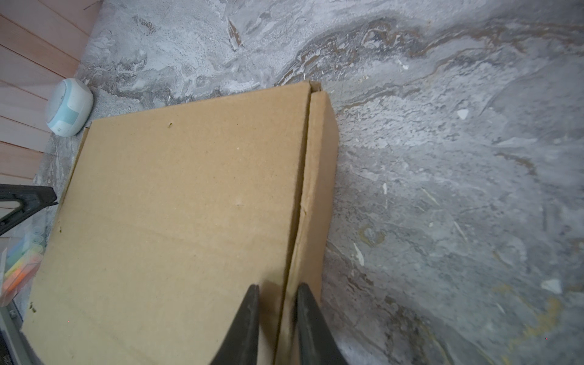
(1) How far ahead of the fingertips is the box at (195, 210), measured along the gripper's pointing direction in centimeters? Roughly is fine. Just the number.
Solution: 4
(2) how much left or right till im lined up with the box at (195, 210)
In centimeters, please. Roughly is fine. Just the number. Use signs: + is left.
Solution: +5
